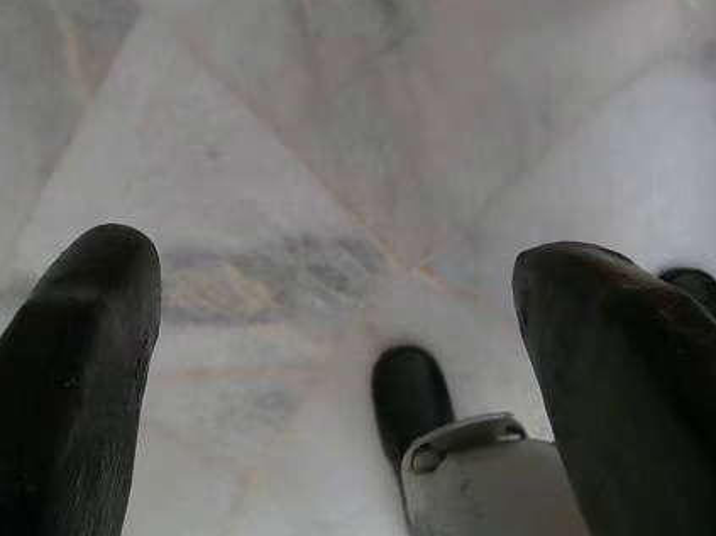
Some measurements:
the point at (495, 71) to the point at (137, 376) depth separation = 549 mm
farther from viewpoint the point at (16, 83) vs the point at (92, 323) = the point at (16, 83)
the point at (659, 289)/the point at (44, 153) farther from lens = the point at (44, 153)
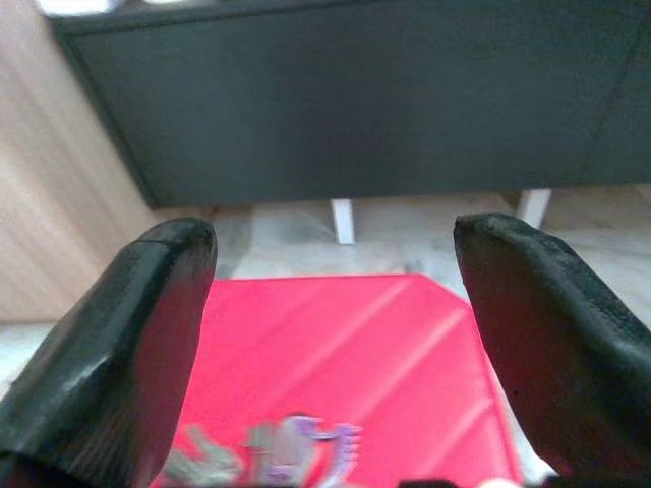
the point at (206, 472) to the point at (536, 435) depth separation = 155 mm
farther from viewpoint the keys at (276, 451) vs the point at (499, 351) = the keys at (276, 451)
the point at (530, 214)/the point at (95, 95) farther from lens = the point at (530, 214)
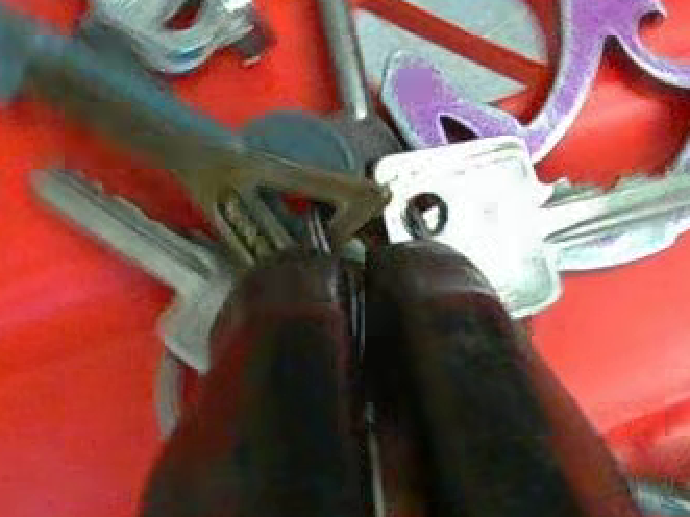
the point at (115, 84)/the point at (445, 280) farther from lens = the point at (115, 84)
